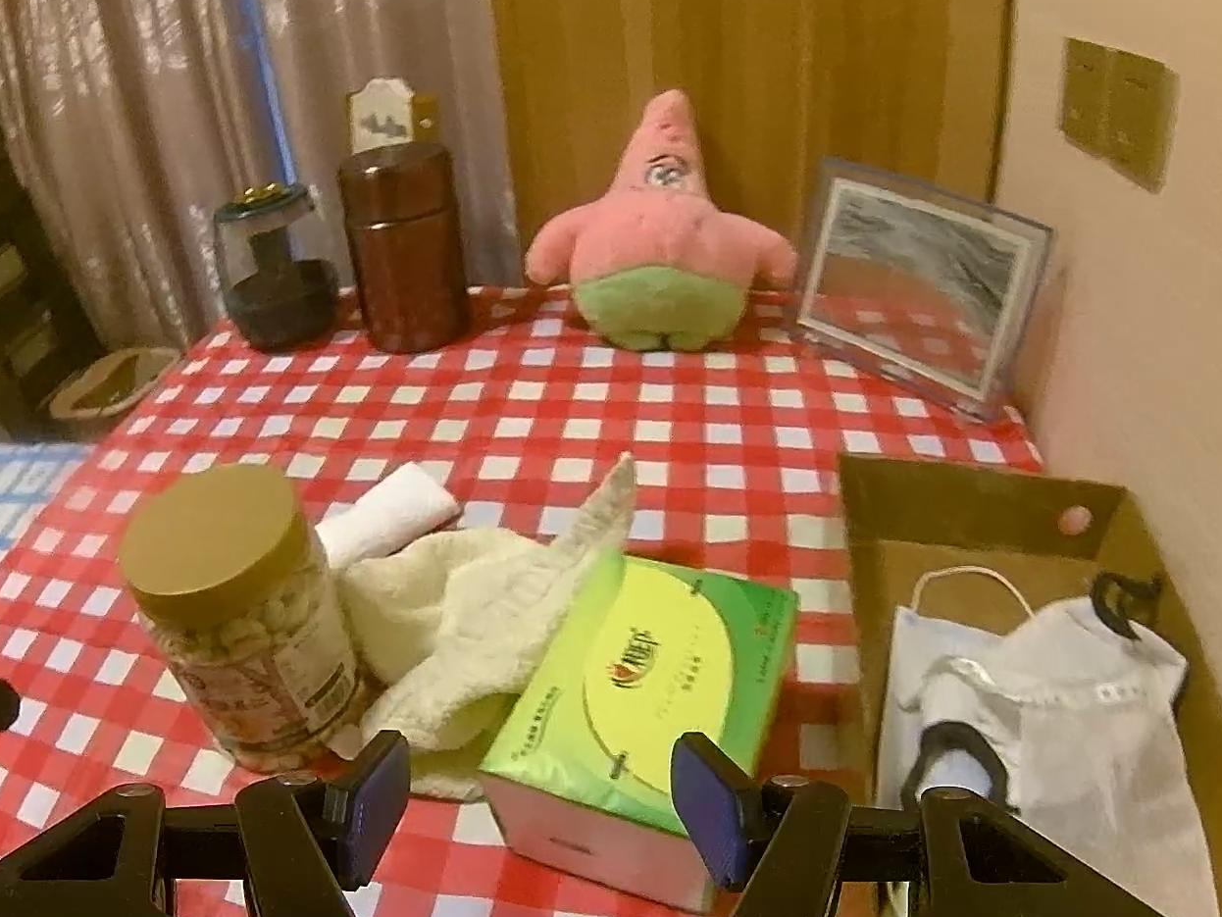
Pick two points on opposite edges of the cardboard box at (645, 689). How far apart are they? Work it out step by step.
Actual size ~ 14.4 cm
Edge pixels: (583, 875), (686, 567)
Size in pixels = sqrt((686 - 583)**2 + (875 - 567)**2) = 325 px
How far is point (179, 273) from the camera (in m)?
1.787
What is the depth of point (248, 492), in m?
0.330
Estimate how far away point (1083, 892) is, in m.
0.061
